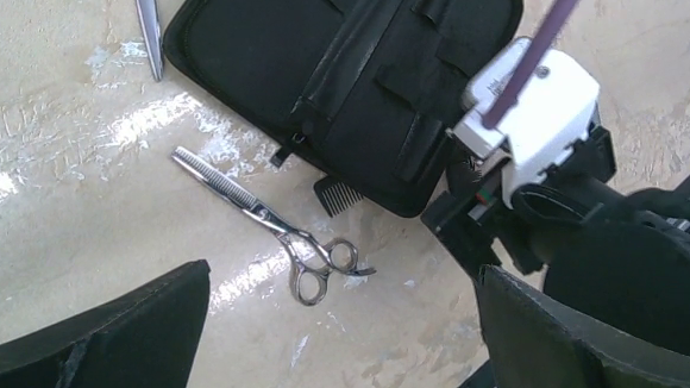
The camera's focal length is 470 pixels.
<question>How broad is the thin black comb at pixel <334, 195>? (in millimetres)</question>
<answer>24 millimeters.</answer>
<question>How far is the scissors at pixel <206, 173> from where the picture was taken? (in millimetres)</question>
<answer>297 millimeters.</answer>
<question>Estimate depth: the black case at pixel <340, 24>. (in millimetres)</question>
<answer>326 millimeters.</answer>
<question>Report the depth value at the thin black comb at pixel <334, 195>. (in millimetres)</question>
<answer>341 millimeters.</answer>
